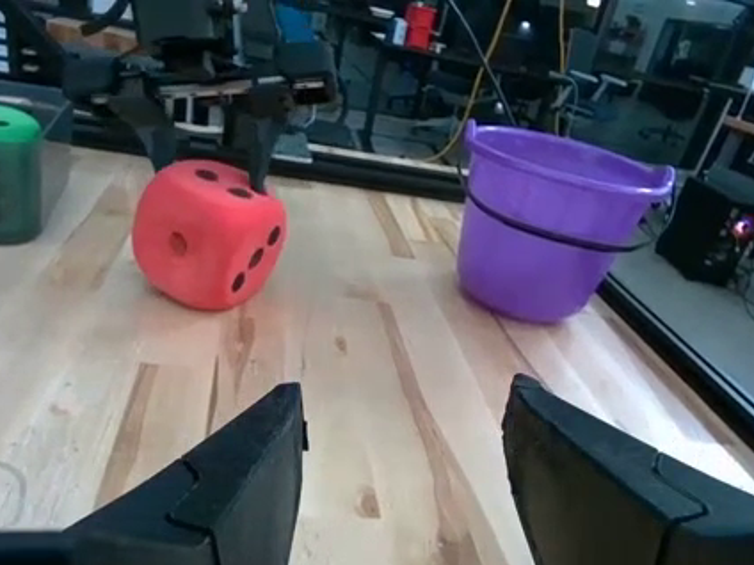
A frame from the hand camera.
Is the 6.1 inches finger gap too small to fit the red die?

No

Right or left? Which way must the red die be moved for it to appear horizontally centred in the photo?

Right

